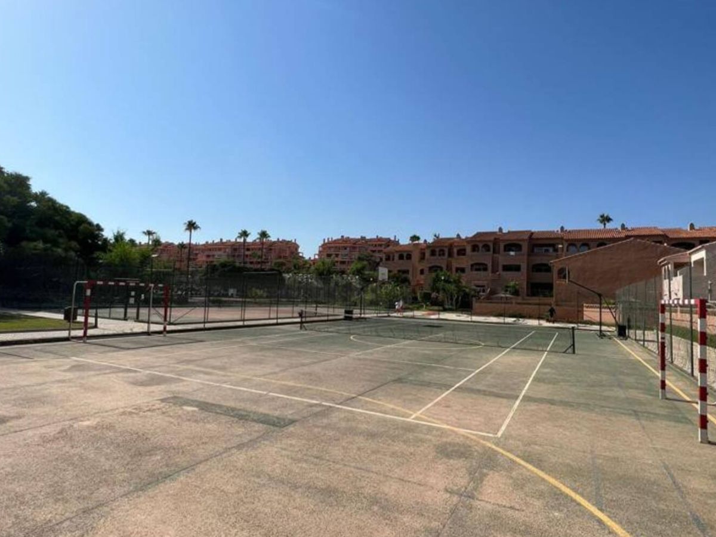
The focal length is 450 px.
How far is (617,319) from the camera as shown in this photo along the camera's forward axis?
4103 centimetres

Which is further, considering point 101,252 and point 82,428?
point 101,252

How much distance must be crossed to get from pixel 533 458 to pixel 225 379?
755 cm

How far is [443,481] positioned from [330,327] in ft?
88.4

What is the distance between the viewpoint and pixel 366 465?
5750mm

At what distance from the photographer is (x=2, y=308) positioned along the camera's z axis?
34.4 m

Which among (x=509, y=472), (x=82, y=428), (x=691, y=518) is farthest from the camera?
(x=82, y=428)

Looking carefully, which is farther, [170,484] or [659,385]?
[659,385]

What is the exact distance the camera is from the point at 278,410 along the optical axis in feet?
27.3

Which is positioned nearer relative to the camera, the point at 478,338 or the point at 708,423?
the point at 708,423

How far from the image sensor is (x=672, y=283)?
38.2 metres

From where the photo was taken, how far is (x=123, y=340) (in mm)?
18841

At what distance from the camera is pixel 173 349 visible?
16756 millimetres

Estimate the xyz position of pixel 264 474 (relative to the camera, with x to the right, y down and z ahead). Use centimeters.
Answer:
(-112, 245, 531)

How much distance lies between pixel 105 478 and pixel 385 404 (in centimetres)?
535

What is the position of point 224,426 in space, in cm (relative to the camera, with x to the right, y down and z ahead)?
(-215, 254, 717)

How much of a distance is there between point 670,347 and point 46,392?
65.1ft

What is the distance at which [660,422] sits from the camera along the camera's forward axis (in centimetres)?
860

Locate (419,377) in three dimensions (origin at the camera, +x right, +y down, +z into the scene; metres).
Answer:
(1.72, 3.08, 12.60)

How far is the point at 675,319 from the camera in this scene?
84.1 feet

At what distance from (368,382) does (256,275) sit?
39.7 m

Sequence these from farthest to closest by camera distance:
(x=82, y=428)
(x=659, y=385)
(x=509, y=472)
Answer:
(x=659, y=385), (x=82, y=428), (x=509, y=472)

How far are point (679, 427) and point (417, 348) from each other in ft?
40.8
